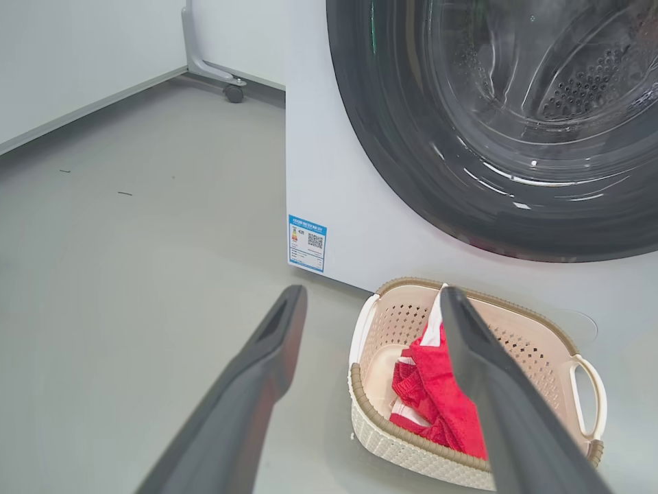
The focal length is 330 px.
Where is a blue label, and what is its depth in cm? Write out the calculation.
Pixel: (307, 243)
Edges: (288, 243), (325, 246)
Span in the image = sqrt((325 - 288)^2 + (246 - 243)^2) = 37 px
Actual span: about 6.4 cm
Distance from the camera = focal length * actual span / span in the image = 330 * 6.4 / 37 = 57.1 cm
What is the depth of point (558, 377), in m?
0.419
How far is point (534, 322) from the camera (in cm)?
43.5
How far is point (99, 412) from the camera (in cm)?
37.5
